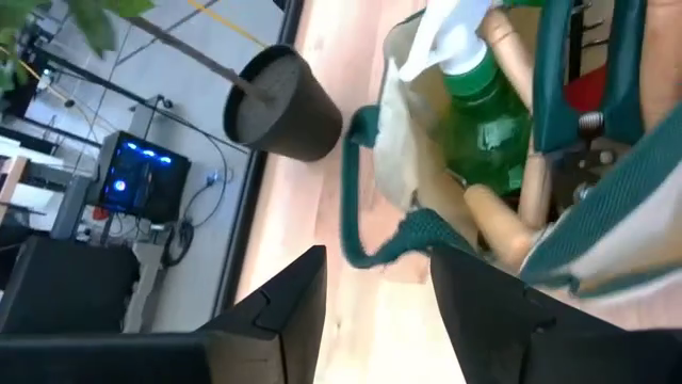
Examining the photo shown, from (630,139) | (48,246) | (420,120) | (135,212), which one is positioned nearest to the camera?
(630,139)

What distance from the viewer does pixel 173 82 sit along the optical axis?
10.292ft

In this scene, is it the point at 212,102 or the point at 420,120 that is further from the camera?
the point at 212,102

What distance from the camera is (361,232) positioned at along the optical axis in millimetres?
350

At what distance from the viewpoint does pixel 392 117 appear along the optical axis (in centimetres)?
18.9

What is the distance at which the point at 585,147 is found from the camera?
166 millimetres

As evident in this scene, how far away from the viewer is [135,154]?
89.63 inches

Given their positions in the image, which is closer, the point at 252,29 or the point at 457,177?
the point at 457,177

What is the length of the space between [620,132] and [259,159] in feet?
1.343

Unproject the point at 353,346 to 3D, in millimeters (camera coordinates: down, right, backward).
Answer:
(136, 8, -313)

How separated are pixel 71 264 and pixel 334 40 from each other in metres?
2.106

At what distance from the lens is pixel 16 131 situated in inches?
103.96

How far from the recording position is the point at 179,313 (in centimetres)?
195.7

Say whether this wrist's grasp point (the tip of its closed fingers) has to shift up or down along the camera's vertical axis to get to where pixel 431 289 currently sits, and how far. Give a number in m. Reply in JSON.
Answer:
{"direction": "down", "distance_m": 0.059}

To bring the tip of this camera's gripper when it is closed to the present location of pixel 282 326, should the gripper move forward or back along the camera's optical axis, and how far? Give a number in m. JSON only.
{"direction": "back", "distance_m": 0.050}

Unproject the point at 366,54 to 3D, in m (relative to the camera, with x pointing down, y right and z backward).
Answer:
(-0.178, 0.028, -0.433)

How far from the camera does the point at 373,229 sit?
13.45 inches

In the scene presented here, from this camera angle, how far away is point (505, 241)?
166mm

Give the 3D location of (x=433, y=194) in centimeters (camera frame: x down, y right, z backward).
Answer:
(-0.1, 5.0, -19.2)

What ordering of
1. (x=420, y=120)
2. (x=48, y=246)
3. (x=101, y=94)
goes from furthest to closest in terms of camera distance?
(x=101, y=94) > (x=48, y=246) > (x=420, y=120)

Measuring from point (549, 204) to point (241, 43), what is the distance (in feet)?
9.237

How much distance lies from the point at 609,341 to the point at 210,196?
7.518ft

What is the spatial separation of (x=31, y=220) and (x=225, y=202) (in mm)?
1337

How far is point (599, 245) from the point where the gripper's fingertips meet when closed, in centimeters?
9.4

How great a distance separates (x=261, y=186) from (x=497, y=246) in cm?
35.8

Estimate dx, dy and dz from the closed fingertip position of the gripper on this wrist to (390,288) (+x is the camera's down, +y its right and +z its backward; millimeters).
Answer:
(64, 32, -201)

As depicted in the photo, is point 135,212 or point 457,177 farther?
point 135,212
